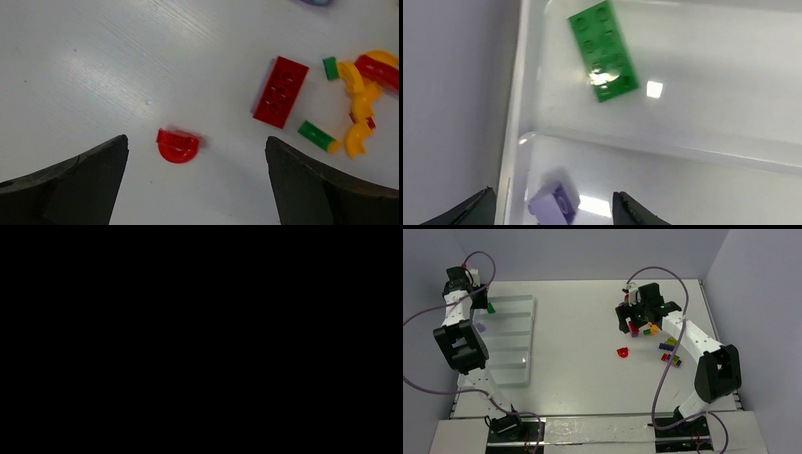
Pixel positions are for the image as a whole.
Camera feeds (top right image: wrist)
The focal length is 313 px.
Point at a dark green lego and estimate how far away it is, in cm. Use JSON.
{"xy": [603, 51], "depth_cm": 21.6}
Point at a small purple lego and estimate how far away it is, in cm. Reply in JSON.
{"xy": [553, 208], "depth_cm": 22.4}
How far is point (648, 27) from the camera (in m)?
0.22
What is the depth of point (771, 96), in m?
0.21
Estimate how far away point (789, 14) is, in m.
0.20
